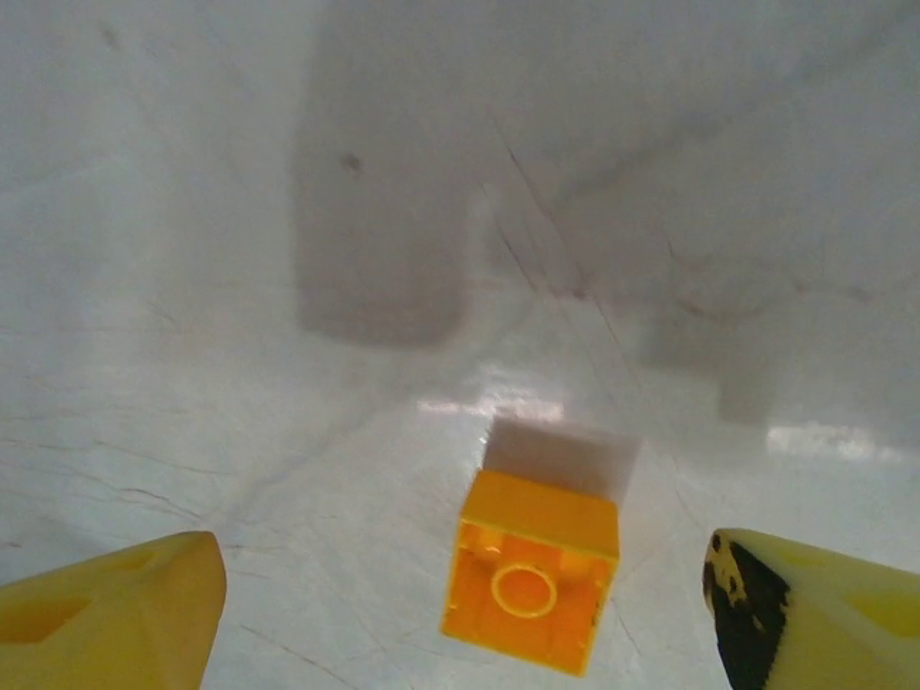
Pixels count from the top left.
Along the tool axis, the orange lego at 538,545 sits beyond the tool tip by 19 mm.
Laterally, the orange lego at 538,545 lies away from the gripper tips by 16 mm right.
